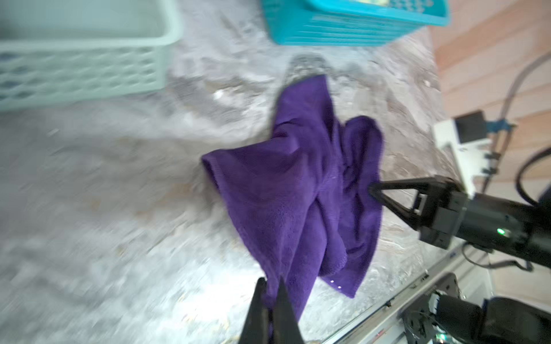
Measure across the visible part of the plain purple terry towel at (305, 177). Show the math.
True size ≈ 27.7 cm
Opposite edges: (276, 113), (356, 291)
Size in pixels = √((356 − 276)² + (291 − 113)²) = 195 px
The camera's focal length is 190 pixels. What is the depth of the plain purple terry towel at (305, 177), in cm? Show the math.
Distance = focal length × true size / size in pixels = 190 × 27.7 / 195 = 27.0 cm
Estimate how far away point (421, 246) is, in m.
0.403
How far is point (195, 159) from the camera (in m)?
0.221
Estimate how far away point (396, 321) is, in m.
0.344
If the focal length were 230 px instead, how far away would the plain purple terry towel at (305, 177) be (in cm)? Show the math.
Distance = focal length × true size / size in pixels = 230 × 27.7 / 195 = 32.7 cm
